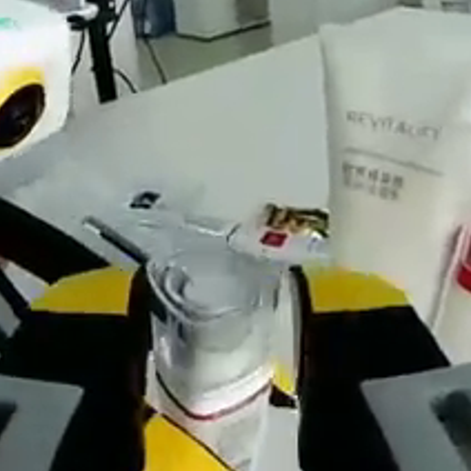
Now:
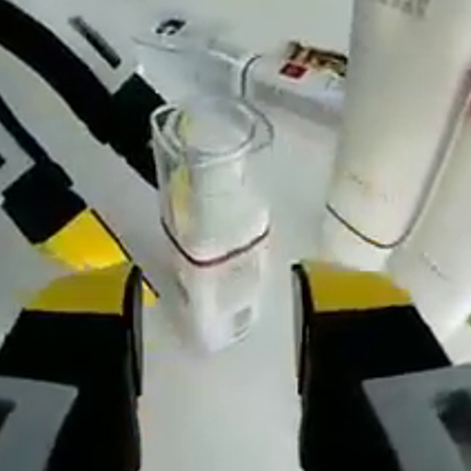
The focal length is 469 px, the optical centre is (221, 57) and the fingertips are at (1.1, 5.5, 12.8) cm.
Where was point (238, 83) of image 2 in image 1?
[225, 249]
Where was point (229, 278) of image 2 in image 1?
[231, 431]
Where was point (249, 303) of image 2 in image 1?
[250, 454]
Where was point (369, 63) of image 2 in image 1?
[353, 247]
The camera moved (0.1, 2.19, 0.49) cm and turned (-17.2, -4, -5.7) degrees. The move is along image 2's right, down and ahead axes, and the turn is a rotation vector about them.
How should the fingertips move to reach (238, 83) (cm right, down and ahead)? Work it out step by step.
Match in image 1: (225, 249)
Lens distortion: too large to triangulate
Estimated depth ~ 31.4 cm
Right of the camera = (x - centre x) * depth / focal length = (238 - 221) * 31.4 / 469 = 1.1 cm
Down from the camera = (y - centre y) * depth / focal length = (83 - 57) * 31.4 / 469 = 1.7 cm
Offset = (right, down, depth) - fingertips = (1.1, 1.7, 31.4) - (1.1, 5.5, 12.8) = (0.0, -3.8, 18.6) cm
Is that point where the fingertips would close? no
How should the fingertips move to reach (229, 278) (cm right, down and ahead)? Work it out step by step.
Match in image 1: (231, 431)
Lens distortion: too large to triangulate
Estimated depth ~ 14.3 cm
Right of the camera ~ 0.3 cm
Down from the camera ~ 7.3 cm
Offset = (right, down, depth) - fingertips = (0.3, 7.3, 14.3) - (1.1, 5.5, 12.8) = (-0.8, 1.8, 1.5) cm
Is that point where the fingertips would close? no
